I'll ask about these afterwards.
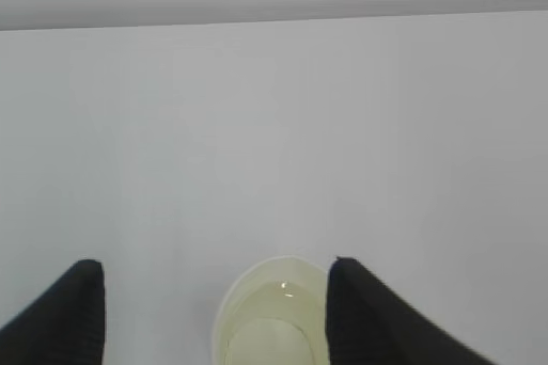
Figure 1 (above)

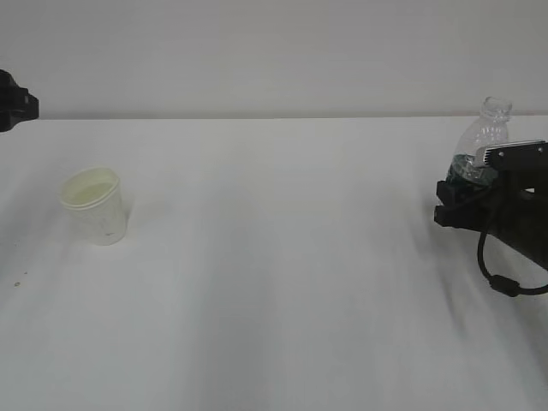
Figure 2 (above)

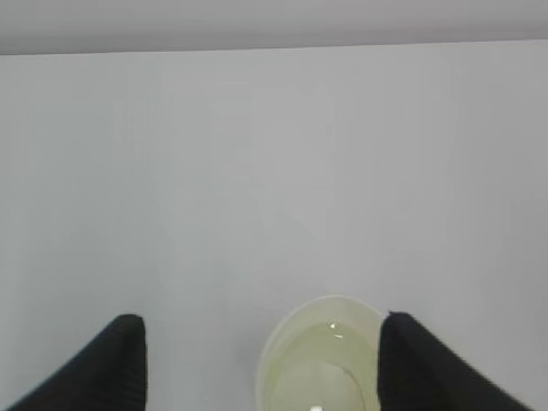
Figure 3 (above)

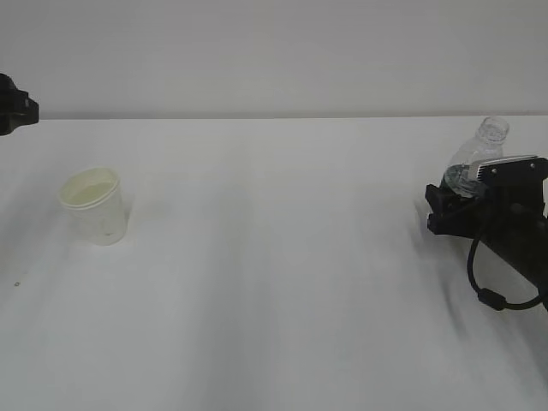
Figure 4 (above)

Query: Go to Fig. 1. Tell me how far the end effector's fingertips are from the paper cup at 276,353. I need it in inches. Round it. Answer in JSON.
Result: {"result_in": 9}
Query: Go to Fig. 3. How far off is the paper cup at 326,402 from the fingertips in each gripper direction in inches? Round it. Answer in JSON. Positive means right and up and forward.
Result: {"right_in": 2, "up_in": -6, "forward_in": 6}
